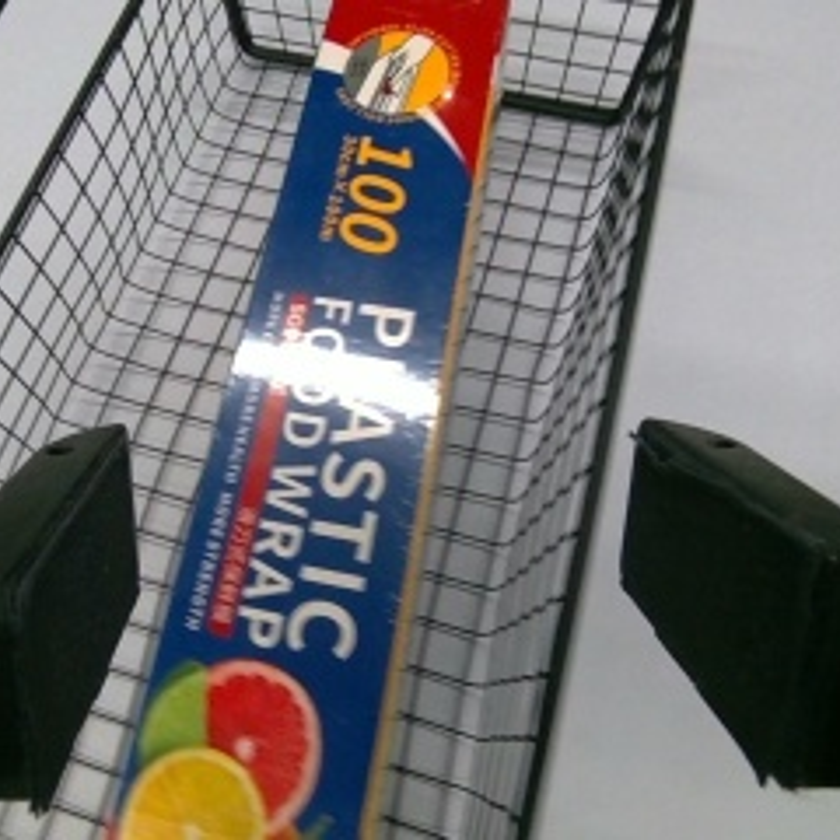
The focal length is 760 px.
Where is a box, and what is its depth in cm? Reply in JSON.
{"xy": [260, 754], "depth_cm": 15.3}
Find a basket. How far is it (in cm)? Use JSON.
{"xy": [92, 334], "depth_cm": 25.9}
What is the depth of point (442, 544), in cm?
22.1
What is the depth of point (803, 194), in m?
0.252
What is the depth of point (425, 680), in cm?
20.8
